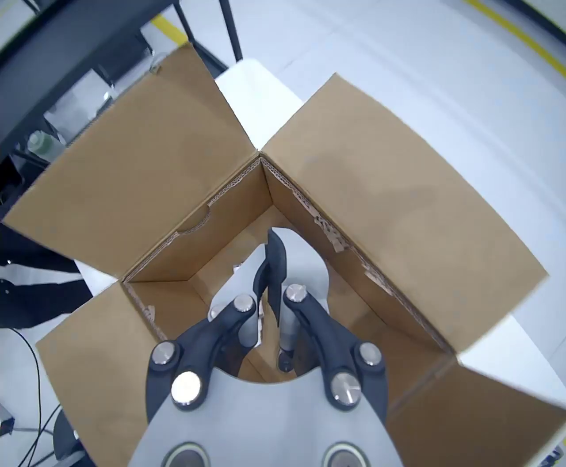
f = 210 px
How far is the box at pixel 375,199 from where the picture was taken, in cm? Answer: 22.0 centimeters
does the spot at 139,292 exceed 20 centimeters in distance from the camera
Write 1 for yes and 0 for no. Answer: 1
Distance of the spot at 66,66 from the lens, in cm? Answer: 38.9 centimeters
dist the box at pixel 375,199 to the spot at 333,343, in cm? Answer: 18.8 centimeters
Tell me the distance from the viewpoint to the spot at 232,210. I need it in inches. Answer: 12.3 inches
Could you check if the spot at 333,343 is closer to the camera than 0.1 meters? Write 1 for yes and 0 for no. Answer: 1
